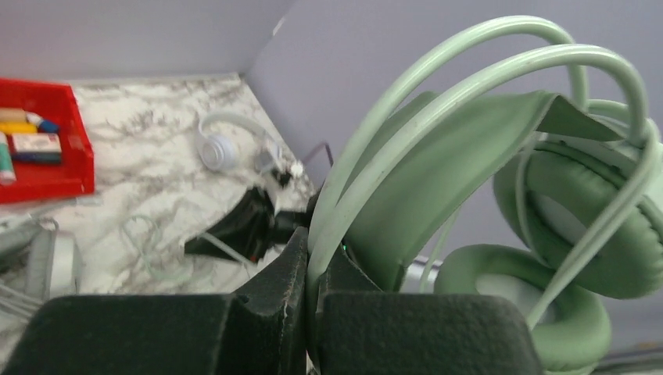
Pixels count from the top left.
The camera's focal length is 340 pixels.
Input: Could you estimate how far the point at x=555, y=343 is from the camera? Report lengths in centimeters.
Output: 18.0
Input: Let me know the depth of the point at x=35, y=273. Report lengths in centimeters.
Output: 39.8
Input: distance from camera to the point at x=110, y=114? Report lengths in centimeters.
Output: 65.8
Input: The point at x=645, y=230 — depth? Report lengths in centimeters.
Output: 15.7
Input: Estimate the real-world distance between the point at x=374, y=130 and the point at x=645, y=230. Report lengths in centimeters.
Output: 14.9
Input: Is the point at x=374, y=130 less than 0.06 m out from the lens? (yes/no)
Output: no
